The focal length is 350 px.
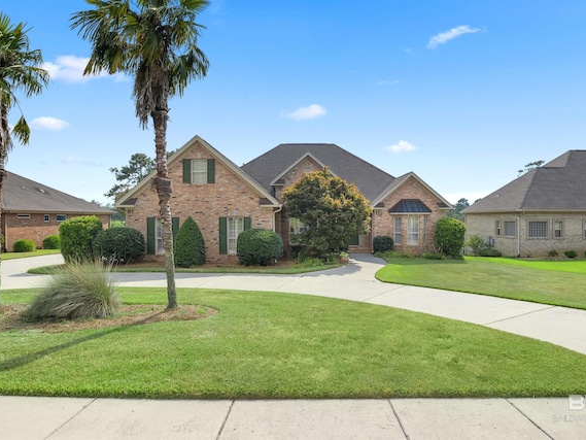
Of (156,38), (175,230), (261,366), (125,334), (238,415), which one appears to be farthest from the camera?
(175,230)

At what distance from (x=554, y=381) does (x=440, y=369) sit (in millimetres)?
1367

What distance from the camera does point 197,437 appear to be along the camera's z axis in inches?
133

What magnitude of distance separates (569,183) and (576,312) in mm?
21515

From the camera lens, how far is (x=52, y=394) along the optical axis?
4.26 m

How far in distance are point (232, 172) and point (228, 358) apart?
13820 mm

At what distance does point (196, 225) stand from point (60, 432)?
1401 centimetres

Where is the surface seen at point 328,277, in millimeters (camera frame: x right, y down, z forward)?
(1373, 2243, 13374)

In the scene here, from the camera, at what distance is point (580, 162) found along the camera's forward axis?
84.5 ft

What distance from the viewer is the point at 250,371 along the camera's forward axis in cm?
463

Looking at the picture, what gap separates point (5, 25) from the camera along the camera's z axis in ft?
26.6

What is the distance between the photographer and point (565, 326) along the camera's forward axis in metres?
6.63

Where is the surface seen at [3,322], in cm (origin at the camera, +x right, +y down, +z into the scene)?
(-600, 212, 744)

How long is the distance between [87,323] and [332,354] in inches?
204

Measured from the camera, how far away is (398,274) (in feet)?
45.1

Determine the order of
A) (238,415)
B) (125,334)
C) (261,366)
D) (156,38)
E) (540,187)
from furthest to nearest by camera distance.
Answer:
(540,187) > (156,38) > (125,334) > (261,366) > (238,415)

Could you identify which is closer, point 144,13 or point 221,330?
point 221,330

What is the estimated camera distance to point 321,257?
17607mm

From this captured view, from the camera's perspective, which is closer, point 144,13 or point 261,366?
point 261,366

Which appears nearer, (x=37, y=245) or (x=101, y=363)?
(x=101, y=363)

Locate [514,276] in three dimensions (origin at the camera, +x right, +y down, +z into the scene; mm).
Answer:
(8614, 2203, 13054)

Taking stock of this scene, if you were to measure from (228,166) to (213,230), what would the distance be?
337 cm

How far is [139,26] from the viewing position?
771 cm
